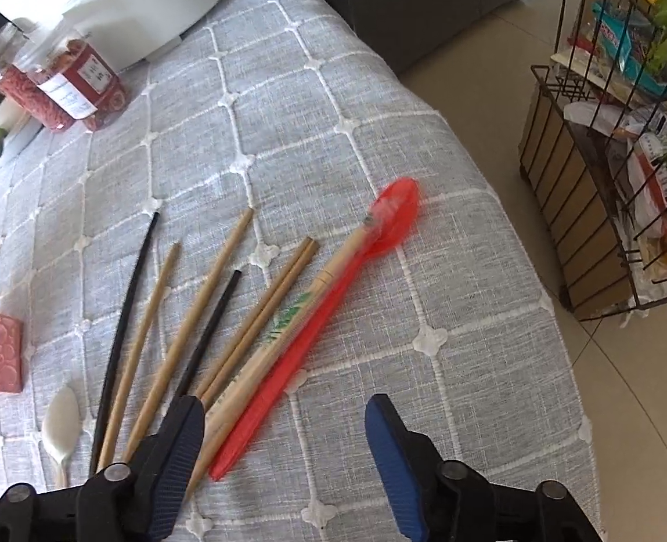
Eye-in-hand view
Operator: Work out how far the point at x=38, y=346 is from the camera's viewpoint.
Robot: 207 millimeters
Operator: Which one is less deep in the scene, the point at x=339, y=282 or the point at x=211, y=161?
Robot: the point at x=339, y=282
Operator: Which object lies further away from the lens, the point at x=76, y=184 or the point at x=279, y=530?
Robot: the point at x=76, y=184
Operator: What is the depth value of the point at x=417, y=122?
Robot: 211 millimeters
